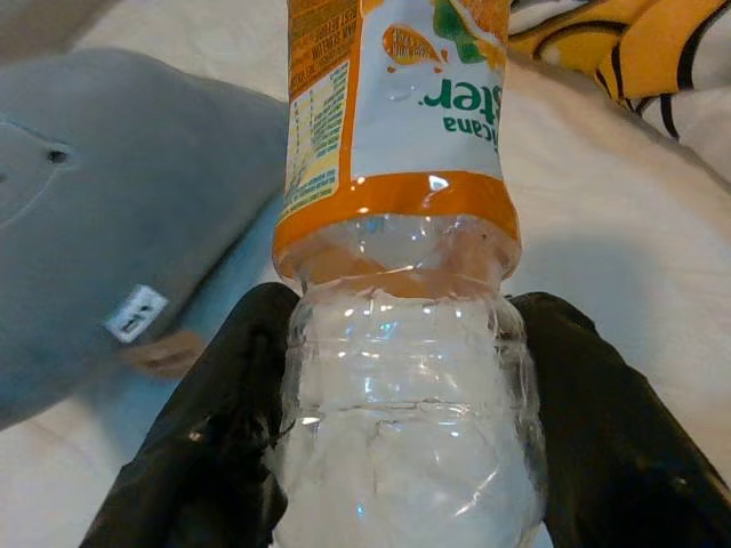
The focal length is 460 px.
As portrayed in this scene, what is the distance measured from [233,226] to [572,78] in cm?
23.5

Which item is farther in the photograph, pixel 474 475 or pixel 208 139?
pixel 208 139

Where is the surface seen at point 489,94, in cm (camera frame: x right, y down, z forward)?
(2.3, -3.3, 8.7)

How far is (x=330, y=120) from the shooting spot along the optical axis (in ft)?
0.28

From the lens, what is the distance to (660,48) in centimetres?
22.1

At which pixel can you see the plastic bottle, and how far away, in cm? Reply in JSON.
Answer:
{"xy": [393, 171], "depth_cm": 7.6}

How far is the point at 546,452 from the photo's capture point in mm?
72

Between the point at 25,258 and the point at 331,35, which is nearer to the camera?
the point at 331,35

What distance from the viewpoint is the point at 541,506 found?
70mm

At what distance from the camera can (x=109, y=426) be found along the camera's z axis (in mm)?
284

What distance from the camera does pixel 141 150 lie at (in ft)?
0.82

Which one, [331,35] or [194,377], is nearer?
[194,377]

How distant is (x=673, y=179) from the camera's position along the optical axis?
23.0cm

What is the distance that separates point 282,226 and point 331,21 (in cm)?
4.4

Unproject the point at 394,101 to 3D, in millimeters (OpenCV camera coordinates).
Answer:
(5, -30, 81)

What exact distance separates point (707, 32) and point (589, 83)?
0.278 ft

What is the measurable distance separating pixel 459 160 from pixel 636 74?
0.21 m

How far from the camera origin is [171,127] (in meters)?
0.27
